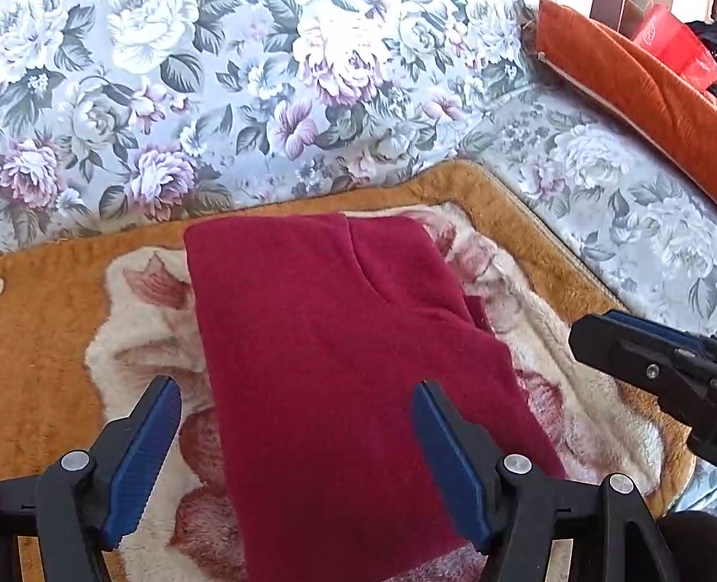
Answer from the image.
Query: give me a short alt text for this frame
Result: A folded dark red garment lies on a plush floral blanket, with black gripper fingers in the foreground.
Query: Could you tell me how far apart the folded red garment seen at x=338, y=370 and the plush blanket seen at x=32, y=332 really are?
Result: 271 millimetres.
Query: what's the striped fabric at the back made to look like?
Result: It isn't striped, it has a floral print.
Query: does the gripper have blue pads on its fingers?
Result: Yes, blue pads.
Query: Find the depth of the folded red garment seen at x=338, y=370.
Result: 199 millimetres.
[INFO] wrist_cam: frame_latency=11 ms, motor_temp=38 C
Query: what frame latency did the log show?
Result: 11 ms
